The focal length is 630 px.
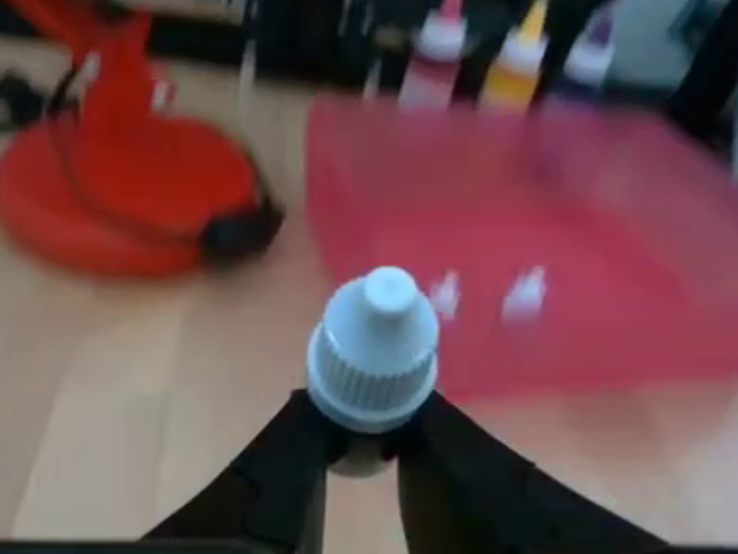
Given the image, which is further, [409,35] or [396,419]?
[409,35]

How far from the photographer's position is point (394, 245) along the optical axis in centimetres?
39.2

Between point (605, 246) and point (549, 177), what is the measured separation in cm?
6.2

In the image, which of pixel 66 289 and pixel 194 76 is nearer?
pixel 66 289

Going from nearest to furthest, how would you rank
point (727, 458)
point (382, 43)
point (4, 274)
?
point (4, 274) → point (727, 458) → point (382, 43)

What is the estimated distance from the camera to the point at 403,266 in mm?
376

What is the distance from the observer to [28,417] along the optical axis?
0.781ft

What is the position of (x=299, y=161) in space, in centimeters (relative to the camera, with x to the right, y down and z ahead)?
(-5.1, -8.1, 44.7)

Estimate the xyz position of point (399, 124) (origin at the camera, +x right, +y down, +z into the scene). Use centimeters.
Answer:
(1.8, -9.3, 39.7)

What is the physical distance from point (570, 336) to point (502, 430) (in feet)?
0.174

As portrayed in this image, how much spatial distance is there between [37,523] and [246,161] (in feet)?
0.775

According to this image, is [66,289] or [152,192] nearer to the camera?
[66,289]

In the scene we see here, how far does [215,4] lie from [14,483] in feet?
1.858

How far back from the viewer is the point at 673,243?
1.437ft

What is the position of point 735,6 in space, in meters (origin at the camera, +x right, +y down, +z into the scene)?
(0.305, -0.227, 0.577)

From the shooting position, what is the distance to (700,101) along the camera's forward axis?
0.619 metres

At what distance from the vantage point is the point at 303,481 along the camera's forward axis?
7.0 centimetres

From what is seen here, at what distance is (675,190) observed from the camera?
43.6 centimetres

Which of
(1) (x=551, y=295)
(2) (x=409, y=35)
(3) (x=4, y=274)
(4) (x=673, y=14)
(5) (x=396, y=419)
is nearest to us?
(5) (x=396, y=419)

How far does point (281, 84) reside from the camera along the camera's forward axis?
0.540m

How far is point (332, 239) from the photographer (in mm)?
355

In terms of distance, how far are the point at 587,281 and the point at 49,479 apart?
12.75 inches

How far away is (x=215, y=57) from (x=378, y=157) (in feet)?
0.723
